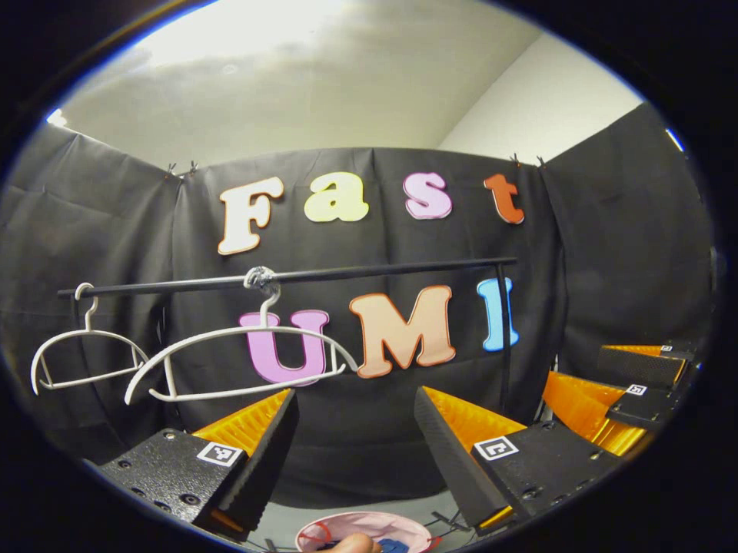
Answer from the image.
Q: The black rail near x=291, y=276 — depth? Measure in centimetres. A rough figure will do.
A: ~31 cm
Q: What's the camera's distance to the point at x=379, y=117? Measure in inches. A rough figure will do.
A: ~71 in
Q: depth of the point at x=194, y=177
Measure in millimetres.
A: ~862 mm
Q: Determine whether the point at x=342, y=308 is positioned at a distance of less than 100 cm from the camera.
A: Yes
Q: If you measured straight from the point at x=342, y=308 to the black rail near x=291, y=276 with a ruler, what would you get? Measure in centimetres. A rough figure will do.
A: ~45 cm
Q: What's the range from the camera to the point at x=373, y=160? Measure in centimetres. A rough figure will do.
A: ~91 cm
